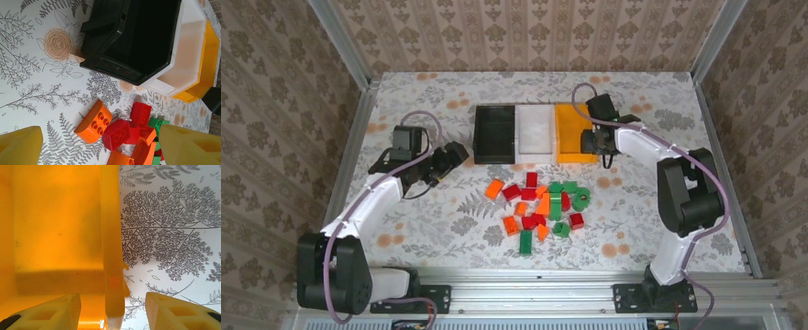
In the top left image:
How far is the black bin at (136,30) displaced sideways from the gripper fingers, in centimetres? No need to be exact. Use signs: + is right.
7
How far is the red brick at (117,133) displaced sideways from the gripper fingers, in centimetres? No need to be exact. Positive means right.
3
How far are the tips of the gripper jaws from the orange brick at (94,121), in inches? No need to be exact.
5
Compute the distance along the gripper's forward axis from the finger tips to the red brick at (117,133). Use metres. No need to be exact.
0.11
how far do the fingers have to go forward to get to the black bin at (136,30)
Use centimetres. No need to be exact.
22
